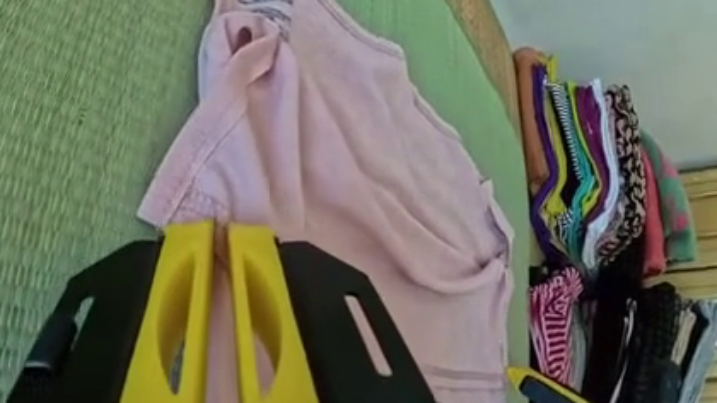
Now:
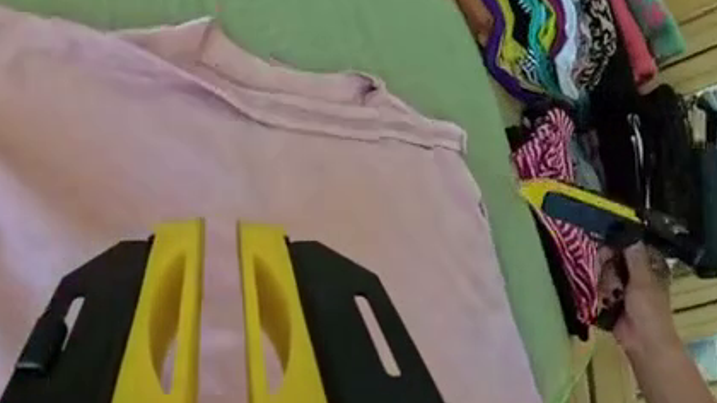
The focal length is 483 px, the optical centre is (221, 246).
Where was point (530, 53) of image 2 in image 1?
[569, 213]
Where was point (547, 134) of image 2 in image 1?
[561, 284]
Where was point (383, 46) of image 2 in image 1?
[476, 158]
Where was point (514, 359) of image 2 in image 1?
out of view
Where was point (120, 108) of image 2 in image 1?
[348, 109]
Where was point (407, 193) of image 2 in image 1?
[470, 273]
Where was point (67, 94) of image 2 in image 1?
[326, 81]
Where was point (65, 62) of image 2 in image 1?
[329, 58]
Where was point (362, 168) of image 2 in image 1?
[451, 238]
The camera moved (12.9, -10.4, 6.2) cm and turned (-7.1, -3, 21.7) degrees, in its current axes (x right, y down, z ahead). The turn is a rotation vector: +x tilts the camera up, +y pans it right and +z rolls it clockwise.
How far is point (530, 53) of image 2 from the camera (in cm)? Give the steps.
In image 1: (569, 213)
Lens distortion: too large to triangulate
Depth: about 84.4 cm
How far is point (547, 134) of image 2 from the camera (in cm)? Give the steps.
In image 1: (561, 284)
Lens distortion: too large to triangulate
Depth: about 87.7 cm
